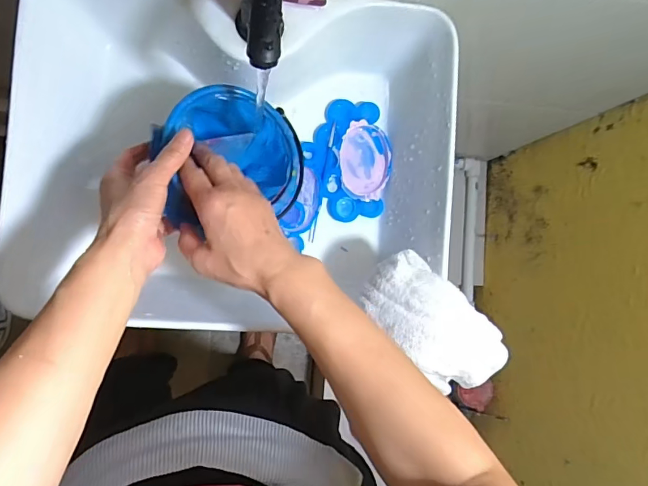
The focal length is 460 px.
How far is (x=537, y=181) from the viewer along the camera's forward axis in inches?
38.81

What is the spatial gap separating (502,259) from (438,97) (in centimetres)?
65.0

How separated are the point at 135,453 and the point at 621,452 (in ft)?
2.436

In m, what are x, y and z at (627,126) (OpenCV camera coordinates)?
(0.490, -0.189, 0.770)

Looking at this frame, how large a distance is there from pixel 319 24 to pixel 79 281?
0.359 meters

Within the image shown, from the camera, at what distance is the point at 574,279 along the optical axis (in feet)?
2.847

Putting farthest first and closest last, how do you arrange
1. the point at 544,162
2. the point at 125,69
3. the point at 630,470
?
1. the point at 544,162
2. the point at 630,470
3. the point at 125,69

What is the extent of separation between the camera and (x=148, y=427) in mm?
376

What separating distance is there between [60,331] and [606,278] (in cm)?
82.2

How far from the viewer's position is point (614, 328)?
77.6 centimetres

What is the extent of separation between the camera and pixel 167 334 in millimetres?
1176

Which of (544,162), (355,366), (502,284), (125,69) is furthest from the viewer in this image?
(502,284)

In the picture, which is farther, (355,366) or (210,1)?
(210,1)

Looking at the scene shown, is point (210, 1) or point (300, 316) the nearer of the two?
point (300, 316)

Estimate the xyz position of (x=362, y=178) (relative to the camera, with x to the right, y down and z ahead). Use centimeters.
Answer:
(5.0, -8.5, 60.2)

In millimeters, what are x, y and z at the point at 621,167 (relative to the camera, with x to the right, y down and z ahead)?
(483, -122, 776)

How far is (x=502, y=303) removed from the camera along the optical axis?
1059 millimetres

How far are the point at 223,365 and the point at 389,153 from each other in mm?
812

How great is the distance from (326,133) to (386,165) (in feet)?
0.286

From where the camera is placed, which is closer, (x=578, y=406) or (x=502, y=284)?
(x=578, y=406)

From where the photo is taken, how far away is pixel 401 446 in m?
0.334

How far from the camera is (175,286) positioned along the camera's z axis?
51.5 cm

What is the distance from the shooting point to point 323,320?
0.357 metres
